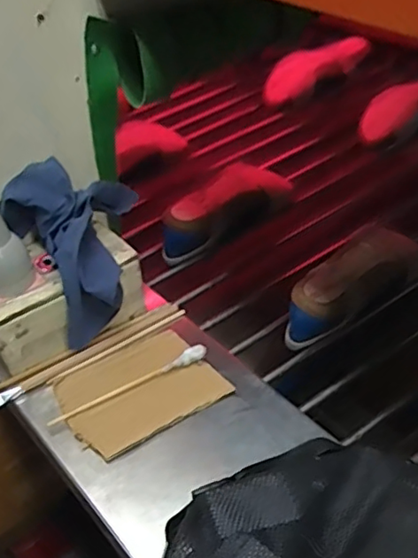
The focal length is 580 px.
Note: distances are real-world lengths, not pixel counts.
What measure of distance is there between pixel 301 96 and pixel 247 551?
45.35 inches

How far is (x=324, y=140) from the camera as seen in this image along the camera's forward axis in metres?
1.336

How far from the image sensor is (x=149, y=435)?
604mm

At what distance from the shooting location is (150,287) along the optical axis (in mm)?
915

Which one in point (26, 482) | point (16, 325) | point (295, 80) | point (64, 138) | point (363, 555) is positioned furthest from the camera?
point (295, 80)

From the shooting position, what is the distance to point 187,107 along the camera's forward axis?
139.0cm

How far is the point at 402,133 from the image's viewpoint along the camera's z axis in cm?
120.7

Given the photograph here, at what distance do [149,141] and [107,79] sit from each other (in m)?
0.398

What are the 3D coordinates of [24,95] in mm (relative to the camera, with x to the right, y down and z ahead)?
(-208, -199, 691)

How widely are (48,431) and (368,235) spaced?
499mm

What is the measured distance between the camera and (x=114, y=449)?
0.590m

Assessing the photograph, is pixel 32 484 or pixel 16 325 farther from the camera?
pixel 32 484

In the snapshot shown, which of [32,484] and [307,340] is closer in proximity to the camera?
[307,340]

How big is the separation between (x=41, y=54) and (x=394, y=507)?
0.589m

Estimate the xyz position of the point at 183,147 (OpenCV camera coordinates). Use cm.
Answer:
(-5.2, -24.8, 120.8)

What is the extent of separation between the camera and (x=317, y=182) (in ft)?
3.536

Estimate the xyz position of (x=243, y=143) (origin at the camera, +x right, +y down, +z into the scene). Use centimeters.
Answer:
(7.0, -27.4, 130.1)

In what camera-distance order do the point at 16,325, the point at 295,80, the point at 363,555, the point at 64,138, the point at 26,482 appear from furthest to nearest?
1. the point at 295,80
2. the point at 26,482
3. the point at 64,138
4. the point at 16,325
5. the point at 363,555

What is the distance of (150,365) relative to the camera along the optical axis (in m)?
0.680

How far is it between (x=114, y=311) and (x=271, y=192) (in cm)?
40.9

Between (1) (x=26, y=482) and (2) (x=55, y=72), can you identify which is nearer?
(2) (x=55, y=72)

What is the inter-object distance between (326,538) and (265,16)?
596 mm

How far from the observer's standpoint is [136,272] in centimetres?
73.3
